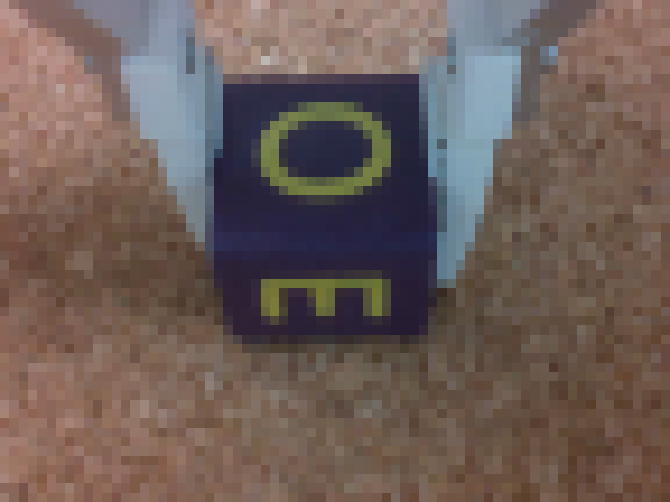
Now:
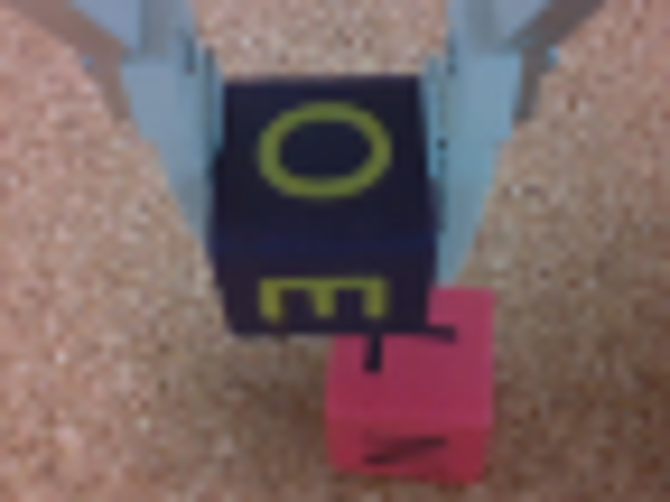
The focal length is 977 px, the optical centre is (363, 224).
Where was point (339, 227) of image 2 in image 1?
moved
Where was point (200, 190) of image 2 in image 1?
moved
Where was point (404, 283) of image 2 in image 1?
moved
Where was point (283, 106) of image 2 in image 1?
moved
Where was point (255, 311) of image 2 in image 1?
moved
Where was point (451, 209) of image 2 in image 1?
moved
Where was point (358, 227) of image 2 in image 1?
moved
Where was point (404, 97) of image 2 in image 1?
moved
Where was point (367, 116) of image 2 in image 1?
moved
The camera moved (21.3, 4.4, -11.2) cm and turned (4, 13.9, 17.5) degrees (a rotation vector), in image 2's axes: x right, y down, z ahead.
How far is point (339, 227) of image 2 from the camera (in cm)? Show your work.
Match in image 1: it moved, so can't triangulate
Estimated depth: about 16.2 cm
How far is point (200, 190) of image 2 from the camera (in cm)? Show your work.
Match in image 1: it moved, so can't triangulate
Estimated depth: about 16.5 cm
